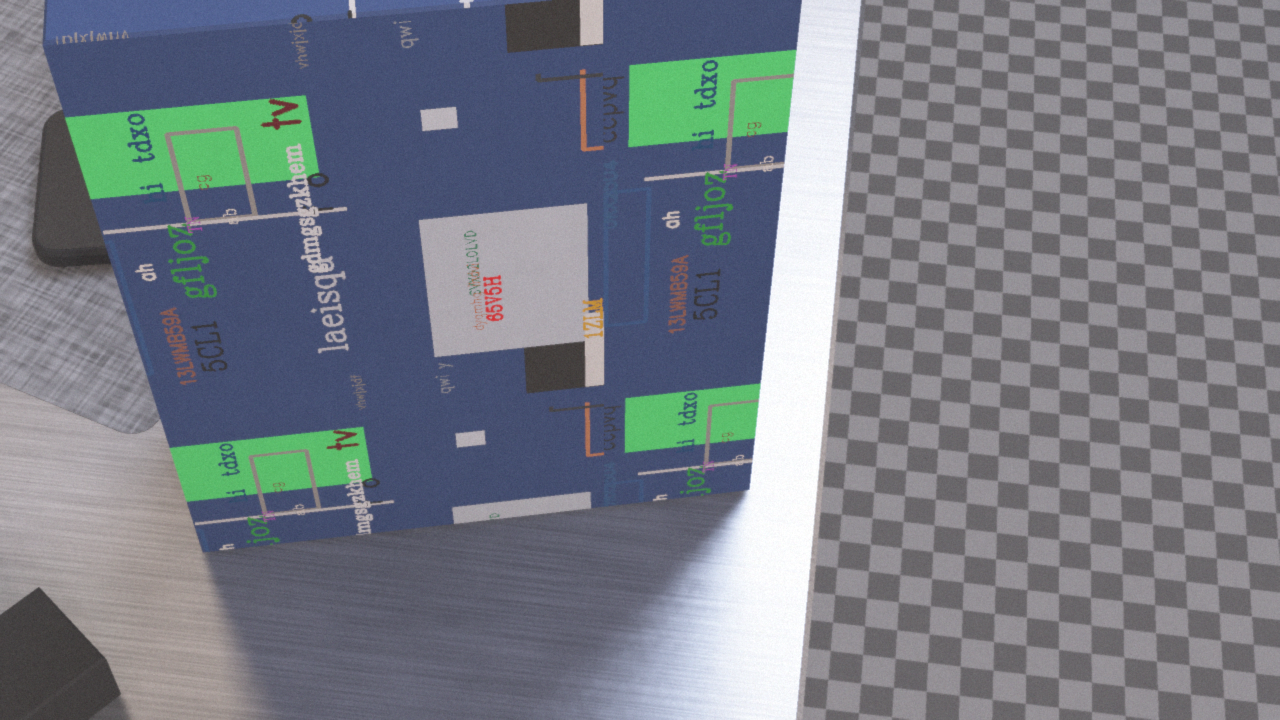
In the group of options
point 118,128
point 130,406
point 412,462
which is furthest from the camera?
point 130,406

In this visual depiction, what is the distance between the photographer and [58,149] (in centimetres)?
68.3

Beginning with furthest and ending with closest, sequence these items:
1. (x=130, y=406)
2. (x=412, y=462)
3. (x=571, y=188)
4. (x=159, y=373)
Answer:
(x=130, y=406)
(x=412, y=462)
(x=159, y=373)
(x=571, y=188)

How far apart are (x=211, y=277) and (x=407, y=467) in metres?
0.103

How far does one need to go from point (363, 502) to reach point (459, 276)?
4.20 inches

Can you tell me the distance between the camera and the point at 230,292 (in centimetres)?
50.1

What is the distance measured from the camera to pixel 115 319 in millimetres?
649

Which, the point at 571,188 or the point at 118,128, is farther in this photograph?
the point at 571,188

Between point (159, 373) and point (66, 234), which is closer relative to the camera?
point (159, 373)

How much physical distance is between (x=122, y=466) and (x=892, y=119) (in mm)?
1066

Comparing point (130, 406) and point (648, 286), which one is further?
point (130, 406)

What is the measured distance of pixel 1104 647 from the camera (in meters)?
1.304

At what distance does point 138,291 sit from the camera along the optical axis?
19.51 inches

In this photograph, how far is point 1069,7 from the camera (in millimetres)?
1671

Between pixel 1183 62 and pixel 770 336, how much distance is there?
1.093 metres

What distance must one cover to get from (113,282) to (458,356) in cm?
17.8

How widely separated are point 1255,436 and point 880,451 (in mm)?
270

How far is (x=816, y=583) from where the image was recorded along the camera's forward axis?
4.365 feet

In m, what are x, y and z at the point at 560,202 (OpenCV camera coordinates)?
(-0.020, -0.039, 0.492)

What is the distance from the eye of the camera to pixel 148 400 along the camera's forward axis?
0.630 meters

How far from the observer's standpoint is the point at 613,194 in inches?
19.37

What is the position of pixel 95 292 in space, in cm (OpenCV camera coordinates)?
(-18.1, -2.2, 65.6)

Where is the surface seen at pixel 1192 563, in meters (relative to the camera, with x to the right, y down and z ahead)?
(0.377, 0.139, 1.344)
